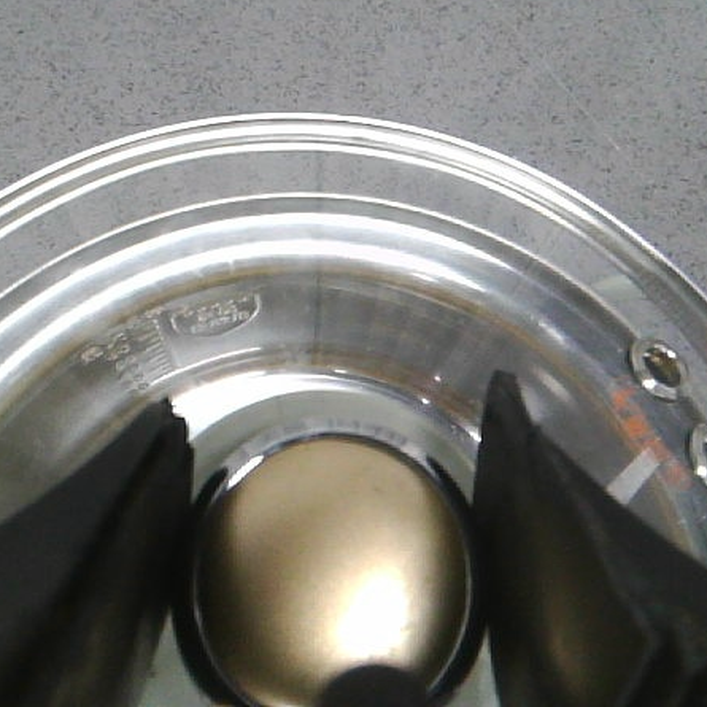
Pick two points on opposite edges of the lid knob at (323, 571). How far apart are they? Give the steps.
True size ≈ 3.7 cm
Opposite edges: (194, 571), (472, 571)
Size in pixels = 472 − 194 = 278 px
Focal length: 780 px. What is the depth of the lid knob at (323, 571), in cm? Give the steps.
Depth = focal length × true size ÷ size in pixels = 780 × 3.7 ÷ 278 = 10.4 cm
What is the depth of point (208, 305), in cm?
18.1
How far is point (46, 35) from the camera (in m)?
0.43
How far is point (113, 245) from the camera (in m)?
0.18
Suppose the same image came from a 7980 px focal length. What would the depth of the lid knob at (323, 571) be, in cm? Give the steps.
Depth = focal length × true size ÷ size in pixels = 7980 × 3.7 ÷ 278 = 106.2 cm
